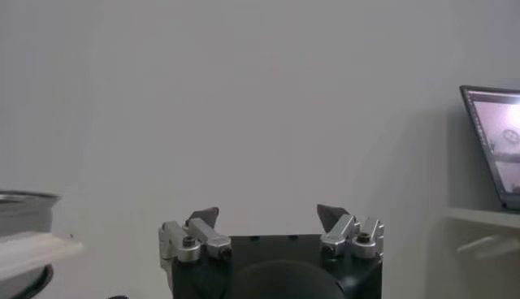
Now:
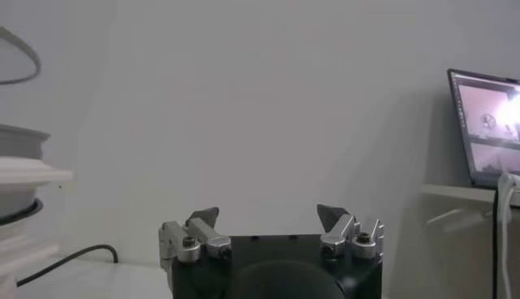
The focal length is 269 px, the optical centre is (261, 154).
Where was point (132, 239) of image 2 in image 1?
[145, 285]
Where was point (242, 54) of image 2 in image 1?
[248, 87]
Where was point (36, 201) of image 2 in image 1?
[44, 267]
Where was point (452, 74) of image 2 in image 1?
[466, 90]
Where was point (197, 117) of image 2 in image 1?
[207, 154]
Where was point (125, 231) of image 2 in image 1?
[139, 276]
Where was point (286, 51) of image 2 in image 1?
[292, 81]
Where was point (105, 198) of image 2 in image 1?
[117, 243]
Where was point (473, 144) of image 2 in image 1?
[497, 162]
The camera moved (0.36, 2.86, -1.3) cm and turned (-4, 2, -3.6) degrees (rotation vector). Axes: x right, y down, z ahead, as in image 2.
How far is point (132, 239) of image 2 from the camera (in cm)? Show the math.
Same point in image 1: (145, 285)
Lens distortion: small
Without the rotation = (145, 285) rotated by (4, -2, 3.6) degrees = (130, 257)
Shift in y = 257 - 239 = 18 px
Pixels from centre = 257 - 154 = 103 px
Depth = (focal length * move down - pixels from centre * move ahead) / shift = (269 * 2.86 - 103 * (-1.3)) / 18 = (769.34 - (-133.9)) / 18 = 903.24 / 18 = 50.2 cm
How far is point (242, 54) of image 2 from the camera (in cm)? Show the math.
Same point in image 1: (248, 87)
Lens distortion: small
Without the rotation = (248, 87) rotated by (4, -2, 3.6) degrees = (243, 66)
Shift in y = 66 - 54 = 12 px
Pixels from centre = 66 - 154 = -88 px
Depth = (focal length * move down - pixels from centre * move ahead) / shift = (269 * 2.86 - (-88) * (-1.3)) / 12 = (769.34 - 114.4) / 12 = 654.94 / 12 = 54.6 cm
